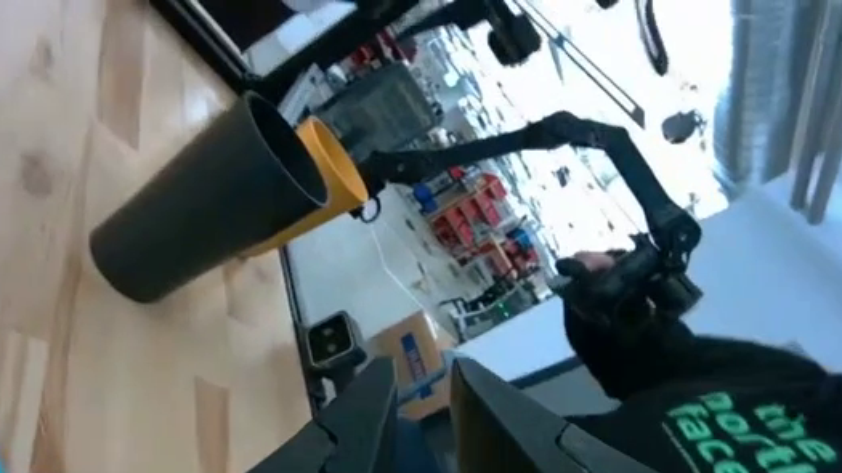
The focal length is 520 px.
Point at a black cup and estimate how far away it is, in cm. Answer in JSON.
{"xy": [239, 186], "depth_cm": 28.1}
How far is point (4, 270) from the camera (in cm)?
25.3
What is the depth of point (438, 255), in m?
4.735
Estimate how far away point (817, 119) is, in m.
2.836
